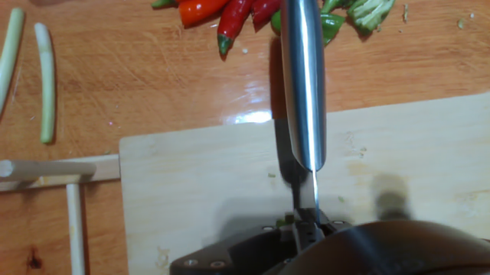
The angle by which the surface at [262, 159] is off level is 1°.
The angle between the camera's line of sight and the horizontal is 84°.
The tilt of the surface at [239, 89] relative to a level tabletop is 0°.
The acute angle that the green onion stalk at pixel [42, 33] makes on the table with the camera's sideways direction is 83°.
